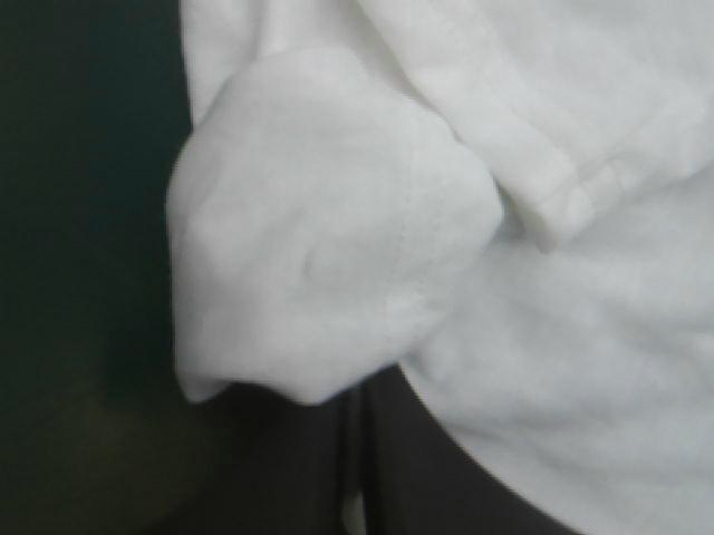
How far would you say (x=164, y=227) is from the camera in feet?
0.392

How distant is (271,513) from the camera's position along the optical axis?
0.062 meters

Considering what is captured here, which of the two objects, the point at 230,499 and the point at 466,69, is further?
the point at 466,69

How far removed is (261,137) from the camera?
0.330ft

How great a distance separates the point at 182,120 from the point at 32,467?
82mm

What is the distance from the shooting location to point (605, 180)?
0.390 feet

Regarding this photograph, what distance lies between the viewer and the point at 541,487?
0.130 m

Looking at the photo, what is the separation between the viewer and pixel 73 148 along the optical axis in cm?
11.8

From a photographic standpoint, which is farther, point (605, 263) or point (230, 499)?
point (605, 263)

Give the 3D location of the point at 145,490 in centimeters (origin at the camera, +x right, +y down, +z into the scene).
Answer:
(-4.6, 5.6, 12.3)

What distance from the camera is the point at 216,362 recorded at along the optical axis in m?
0.095

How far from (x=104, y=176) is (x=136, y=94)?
19 mm

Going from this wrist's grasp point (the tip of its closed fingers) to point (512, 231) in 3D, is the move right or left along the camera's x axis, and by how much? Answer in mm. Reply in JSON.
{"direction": "right", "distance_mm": 35}

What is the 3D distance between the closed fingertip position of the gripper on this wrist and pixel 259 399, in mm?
23

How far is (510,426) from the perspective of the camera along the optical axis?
0.417 feet

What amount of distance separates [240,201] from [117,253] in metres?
0.038

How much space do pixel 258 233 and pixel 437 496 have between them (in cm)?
5.1

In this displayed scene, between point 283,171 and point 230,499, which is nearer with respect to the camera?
point 230,499

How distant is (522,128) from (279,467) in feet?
0.269

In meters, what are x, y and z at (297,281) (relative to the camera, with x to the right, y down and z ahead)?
(-0.009, 0.007, 0.095)

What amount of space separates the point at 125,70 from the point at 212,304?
57 millimetres

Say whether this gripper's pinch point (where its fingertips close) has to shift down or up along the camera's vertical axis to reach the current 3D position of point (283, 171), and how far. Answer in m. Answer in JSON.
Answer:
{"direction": "up", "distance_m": 0.044}

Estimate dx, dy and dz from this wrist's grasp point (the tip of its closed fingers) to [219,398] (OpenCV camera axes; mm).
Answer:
(-31, 4, 2)

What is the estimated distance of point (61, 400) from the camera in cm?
12.0

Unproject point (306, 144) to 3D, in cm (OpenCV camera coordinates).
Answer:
(-0.8, -1.7, 10.0)
